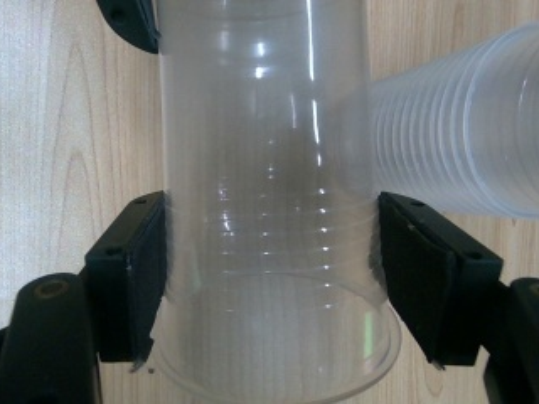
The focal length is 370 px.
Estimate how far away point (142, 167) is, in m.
0.181
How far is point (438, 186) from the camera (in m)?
0.143
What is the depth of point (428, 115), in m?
0.138
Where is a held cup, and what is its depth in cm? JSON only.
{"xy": [487, 127], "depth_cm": 11.8}
